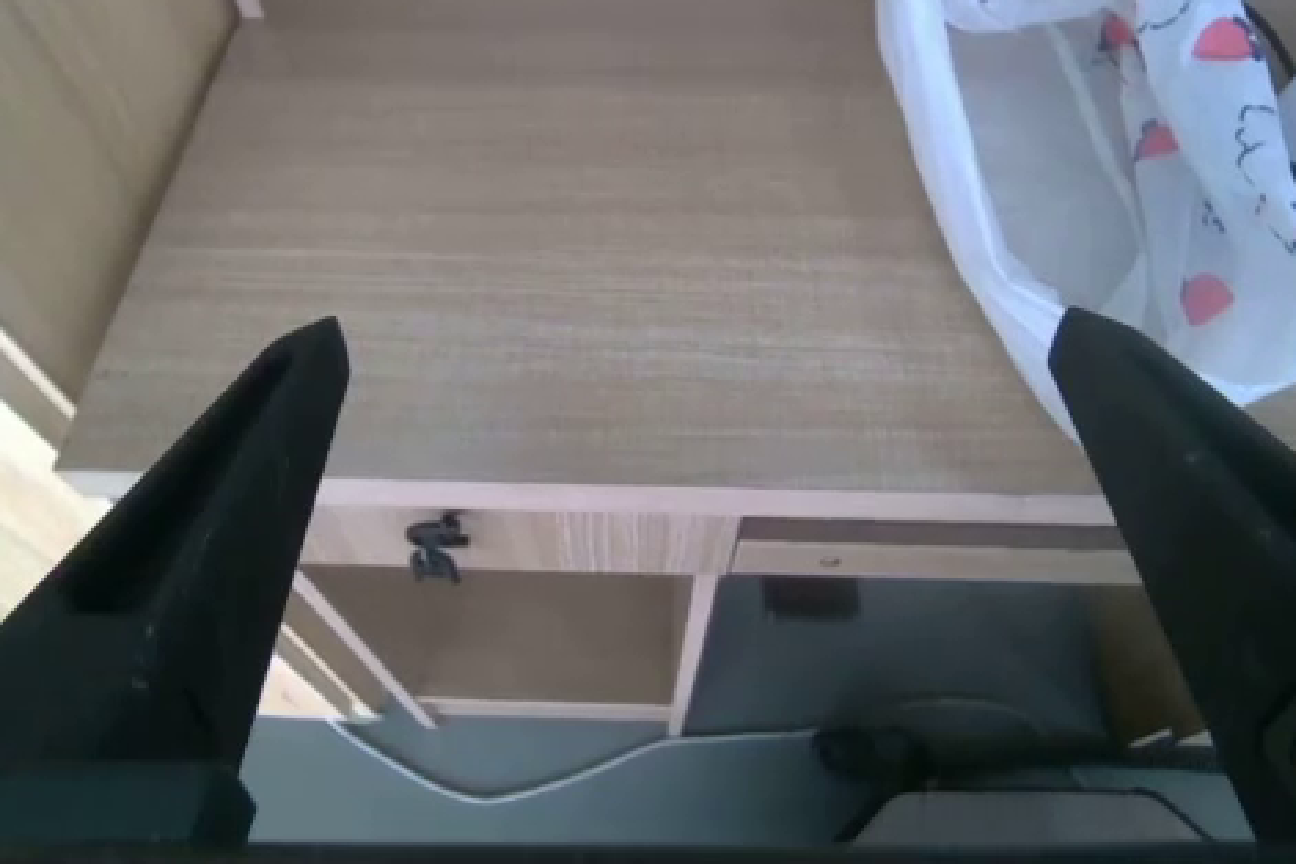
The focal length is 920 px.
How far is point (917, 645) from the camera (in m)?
1.119
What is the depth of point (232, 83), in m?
0.562
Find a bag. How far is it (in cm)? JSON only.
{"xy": [1110, 152], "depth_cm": 52.9}
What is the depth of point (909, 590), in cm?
115.9
